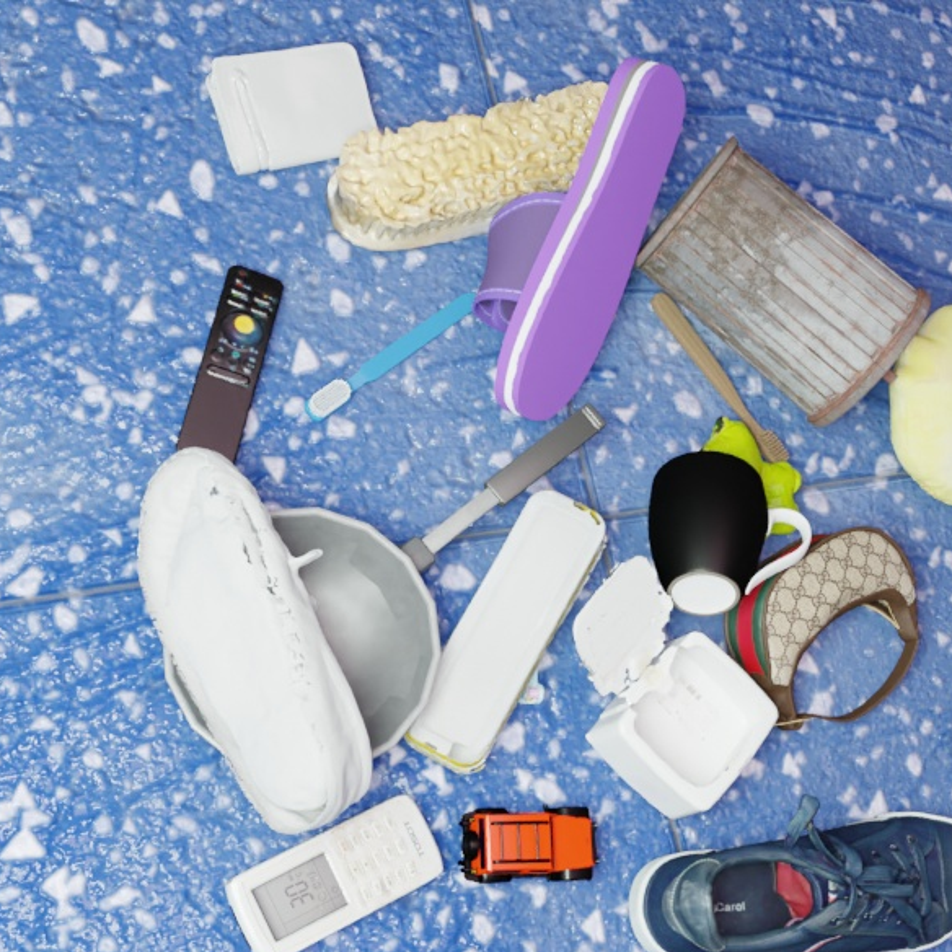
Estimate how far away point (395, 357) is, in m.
1.07
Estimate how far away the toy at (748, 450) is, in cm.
114.4
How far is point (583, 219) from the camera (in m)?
1.04
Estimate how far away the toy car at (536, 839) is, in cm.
100.4
